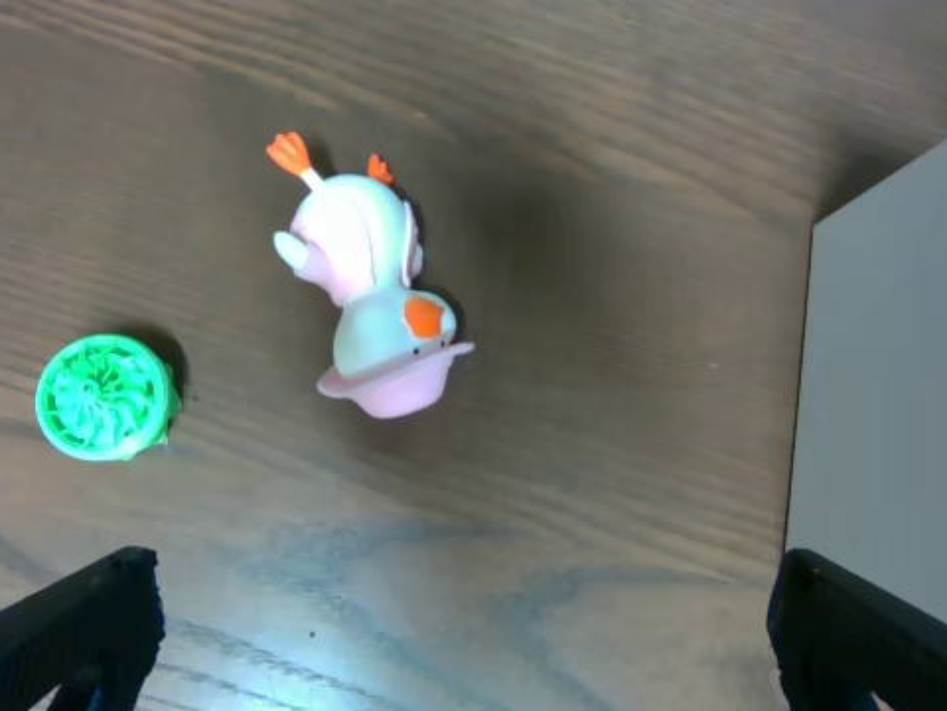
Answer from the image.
<question>To move the green round toy @ x=107, y=401 onto the spot of the pink duck toy @ x=348, y=247 by the shortest path, which way does it go in the image, right or left?</question>
<answer>right</answer>
<question>A robot computes the horizontal offset from the pink duck toy @ x=348, y=247 to the green round toy @ x=107, y=401 in image pixels, with x increasing rightward. Is that offset negative or positive?</question>
<answer>negative</answer>
